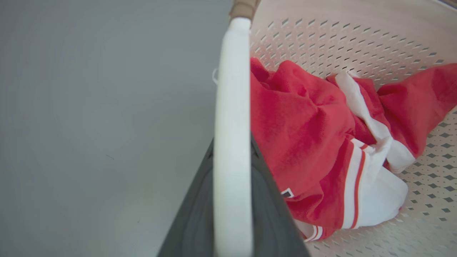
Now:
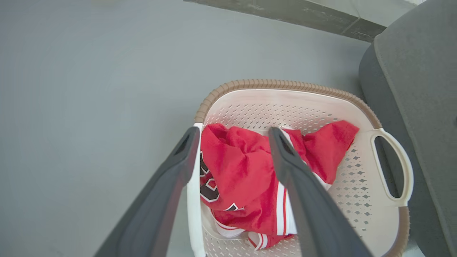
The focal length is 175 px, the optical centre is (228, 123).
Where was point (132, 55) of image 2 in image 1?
out of view
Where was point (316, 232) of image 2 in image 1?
on the gripper
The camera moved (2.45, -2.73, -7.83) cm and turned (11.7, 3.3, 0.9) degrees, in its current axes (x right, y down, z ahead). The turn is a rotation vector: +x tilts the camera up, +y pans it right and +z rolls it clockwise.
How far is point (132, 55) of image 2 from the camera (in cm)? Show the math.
Same point in image 1: out of view, so can't triangulate
Depth by eye ≈ 28.6 cm
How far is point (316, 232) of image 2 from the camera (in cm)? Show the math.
Same point in image 1: it moves with the camera, so can't triangulate
Depth by eye ≈ 5.5 cm
